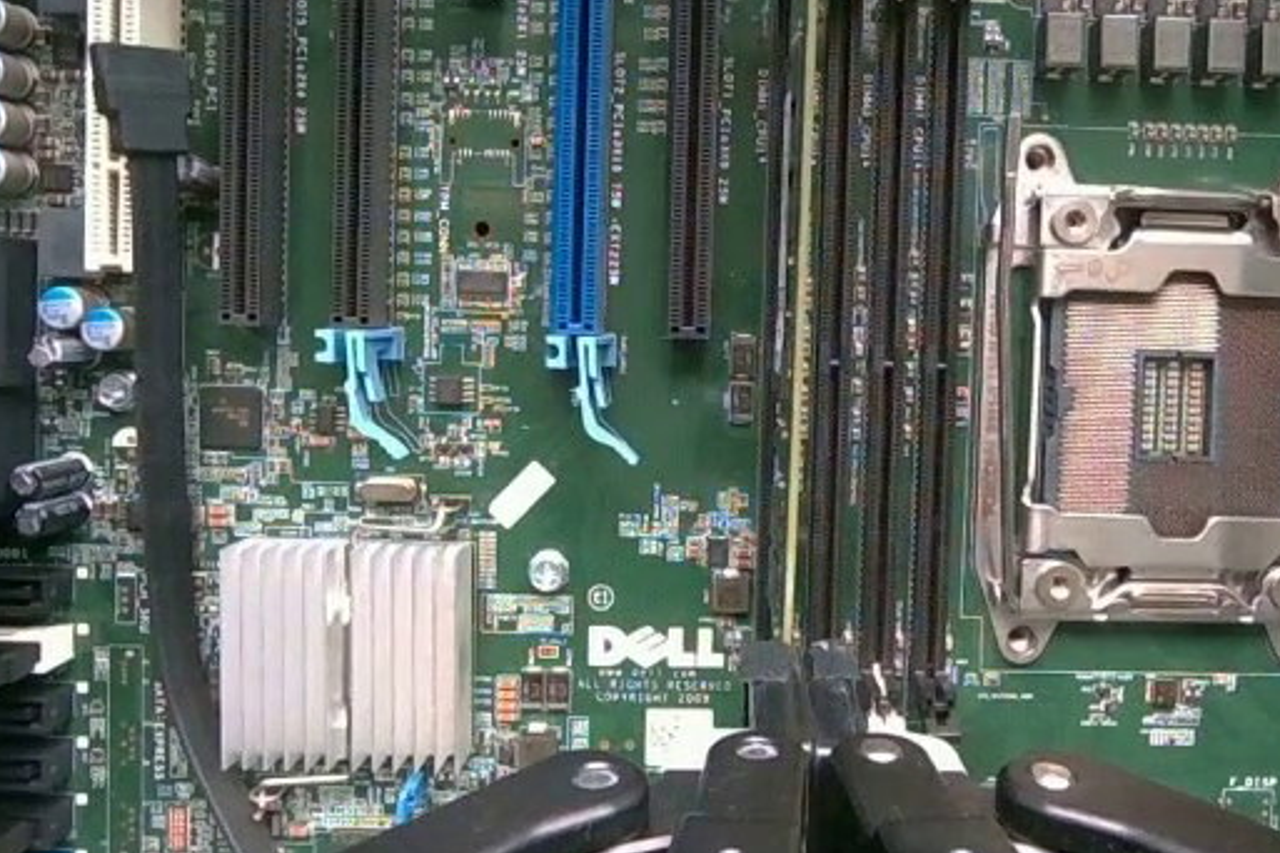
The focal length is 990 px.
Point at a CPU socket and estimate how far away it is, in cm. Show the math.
Pixel: (1173, 390)
Edge pixels: (1170, 618), (1174, 189)
Apparent span = √((1174 - 1170)² + (618 - 189)²) = 429 px
Real span ≈ 8.4 cm
Depth = focal length · real span / apparent span = 990 · 8.4 / 429 = 19.4 cm
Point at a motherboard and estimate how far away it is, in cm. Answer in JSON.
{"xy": [757, 195], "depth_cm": 19.1}
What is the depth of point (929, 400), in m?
0.191
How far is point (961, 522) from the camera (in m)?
0.193
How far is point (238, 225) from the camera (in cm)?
18.2
